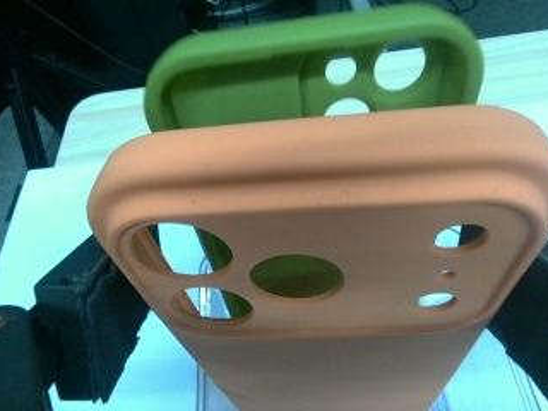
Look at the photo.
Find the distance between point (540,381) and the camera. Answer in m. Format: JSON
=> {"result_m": 0.072}
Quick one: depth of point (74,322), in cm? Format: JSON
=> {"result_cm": 6.7}
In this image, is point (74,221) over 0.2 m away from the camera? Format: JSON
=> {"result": true}
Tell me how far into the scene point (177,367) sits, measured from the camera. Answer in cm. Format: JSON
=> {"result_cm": 19.7}
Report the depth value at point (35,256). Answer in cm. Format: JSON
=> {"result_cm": 24.6}
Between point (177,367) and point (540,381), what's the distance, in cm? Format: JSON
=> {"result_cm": 17.1}
